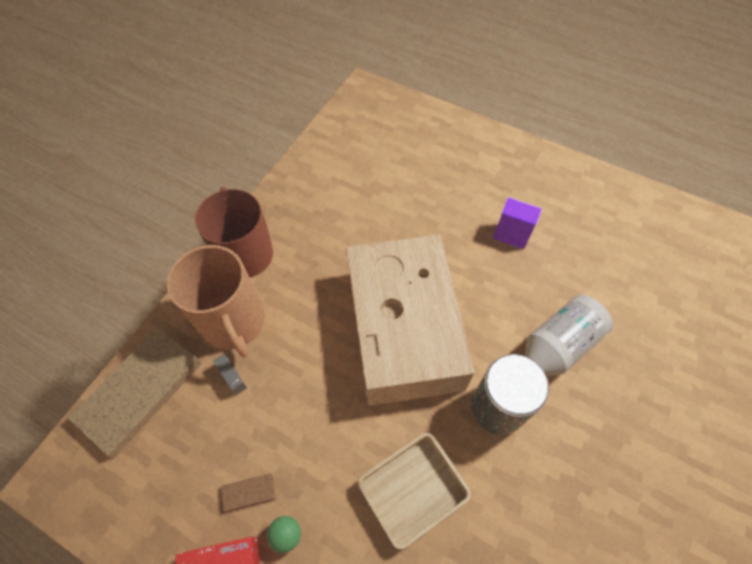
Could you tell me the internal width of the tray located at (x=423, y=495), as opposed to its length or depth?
~86 millimeters
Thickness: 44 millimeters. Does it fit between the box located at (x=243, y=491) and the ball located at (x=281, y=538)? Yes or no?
no
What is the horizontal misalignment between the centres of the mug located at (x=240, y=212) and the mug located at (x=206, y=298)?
~109 millimeters
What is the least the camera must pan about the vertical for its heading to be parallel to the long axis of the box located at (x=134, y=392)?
~38 degrees
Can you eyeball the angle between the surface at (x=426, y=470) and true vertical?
~90 degrees
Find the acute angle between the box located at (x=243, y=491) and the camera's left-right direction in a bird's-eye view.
~14 degrees
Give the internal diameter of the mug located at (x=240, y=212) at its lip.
~89 millimeters
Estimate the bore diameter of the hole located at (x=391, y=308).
~31 millimeters
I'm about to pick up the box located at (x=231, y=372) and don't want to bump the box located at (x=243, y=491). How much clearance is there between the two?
~112 millimeters
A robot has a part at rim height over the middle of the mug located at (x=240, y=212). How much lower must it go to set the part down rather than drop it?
~105 millimeters
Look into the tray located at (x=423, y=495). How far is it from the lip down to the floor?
~24 millimeters
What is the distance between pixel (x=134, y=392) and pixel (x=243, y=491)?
~199 millimeters
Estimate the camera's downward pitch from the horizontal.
~62 degrees
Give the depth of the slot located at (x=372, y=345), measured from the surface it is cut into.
~6 millimeters
